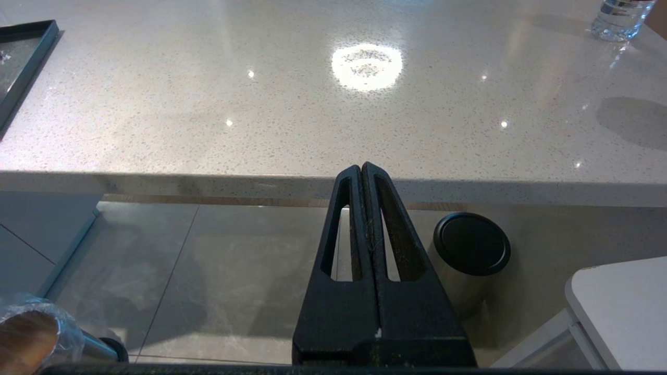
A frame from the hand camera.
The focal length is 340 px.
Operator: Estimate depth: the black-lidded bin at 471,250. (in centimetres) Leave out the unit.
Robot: 89.5
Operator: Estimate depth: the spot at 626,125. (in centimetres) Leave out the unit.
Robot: 39.8
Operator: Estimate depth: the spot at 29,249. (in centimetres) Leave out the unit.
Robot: 101.8
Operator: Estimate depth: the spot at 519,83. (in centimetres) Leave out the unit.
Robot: 46.3
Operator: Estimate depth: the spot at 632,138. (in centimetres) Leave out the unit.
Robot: 38.3
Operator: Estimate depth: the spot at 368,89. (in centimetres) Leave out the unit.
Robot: 46.5
